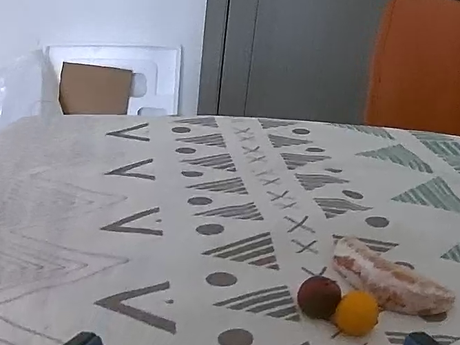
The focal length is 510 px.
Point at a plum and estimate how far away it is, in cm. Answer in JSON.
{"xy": [319, 297], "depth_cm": 28.5}
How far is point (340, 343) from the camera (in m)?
0.276
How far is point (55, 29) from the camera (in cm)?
152.7
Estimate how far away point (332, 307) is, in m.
0.287
